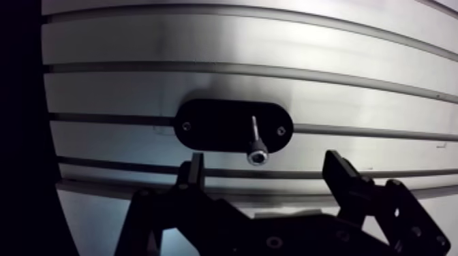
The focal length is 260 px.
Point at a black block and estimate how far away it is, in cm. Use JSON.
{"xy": [218, 126], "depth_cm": 21.9}
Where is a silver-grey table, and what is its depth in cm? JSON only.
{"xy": [272, 41], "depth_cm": 20.7}
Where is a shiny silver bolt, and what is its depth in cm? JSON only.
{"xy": [255, 146], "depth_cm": 18.8}
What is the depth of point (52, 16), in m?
0.198
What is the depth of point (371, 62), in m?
0.210
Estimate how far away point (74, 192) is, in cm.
24.9
